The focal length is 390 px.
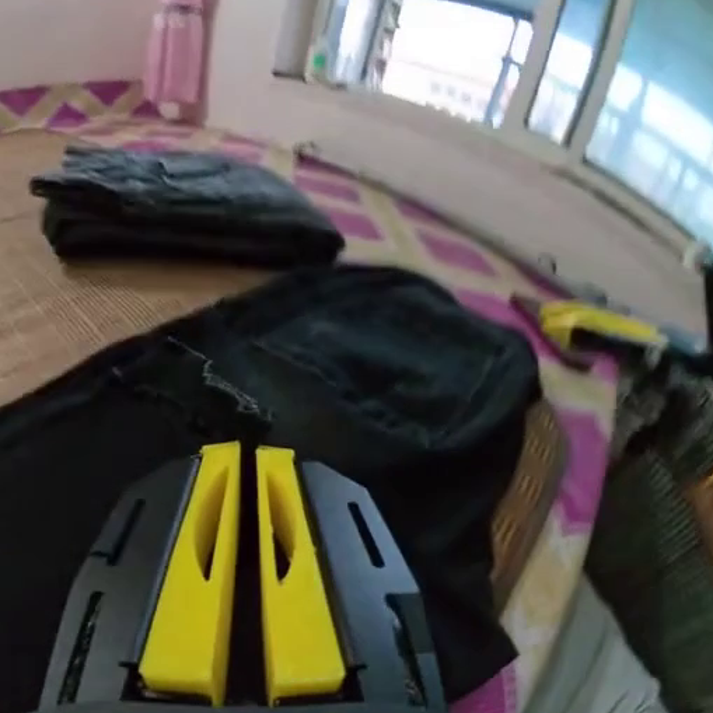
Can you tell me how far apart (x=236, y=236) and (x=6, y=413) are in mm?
371

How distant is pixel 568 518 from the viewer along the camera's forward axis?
1.193 ft

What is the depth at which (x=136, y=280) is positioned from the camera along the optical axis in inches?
16.08

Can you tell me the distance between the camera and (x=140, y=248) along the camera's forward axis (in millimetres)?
448

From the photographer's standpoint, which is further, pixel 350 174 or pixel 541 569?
pixel 350 174

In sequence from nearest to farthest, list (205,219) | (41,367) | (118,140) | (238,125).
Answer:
1. (41,367)
2. (205,219)
3. (118,140)
4. (238,125)

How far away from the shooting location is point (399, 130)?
130.2cm

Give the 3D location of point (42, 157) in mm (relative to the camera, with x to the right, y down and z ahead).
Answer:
(-833, -635, 843)

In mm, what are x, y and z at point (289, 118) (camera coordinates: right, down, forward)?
(-217, -983, 1492)

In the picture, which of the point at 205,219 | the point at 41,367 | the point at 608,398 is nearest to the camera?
the point at 41,367

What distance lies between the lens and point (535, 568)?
0.30 m

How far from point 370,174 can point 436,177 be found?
0.23 metres

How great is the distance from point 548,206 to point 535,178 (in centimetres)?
9.2

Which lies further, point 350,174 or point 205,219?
point 350,174

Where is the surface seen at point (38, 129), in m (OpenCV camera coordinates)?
(-1.297, -1.122, 1.265)

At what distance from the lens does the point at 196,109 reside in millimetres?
1709

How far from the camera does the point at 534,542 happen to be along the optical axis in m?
0.32

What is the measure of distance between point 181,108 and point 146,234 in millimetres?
1808

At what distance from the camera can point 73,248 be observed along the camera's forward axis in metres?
0.41

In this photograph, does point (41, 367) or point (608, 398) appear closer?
point (41, 367)

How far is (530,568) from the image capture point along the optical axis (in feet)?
0.97

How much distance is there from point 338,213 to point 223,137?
3.211 feet

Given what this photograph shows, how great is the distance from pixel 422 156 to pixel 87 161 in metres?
1.11
